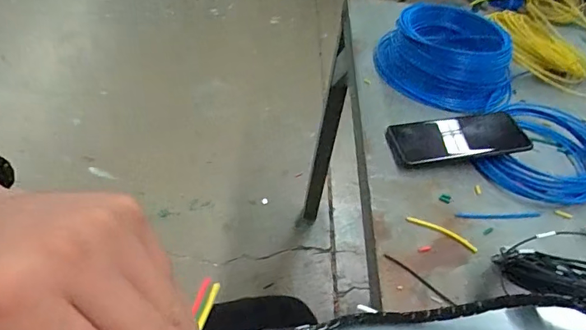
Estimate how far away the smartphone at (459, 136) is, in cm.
57.9
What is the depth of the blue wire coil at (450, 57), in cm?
68.0
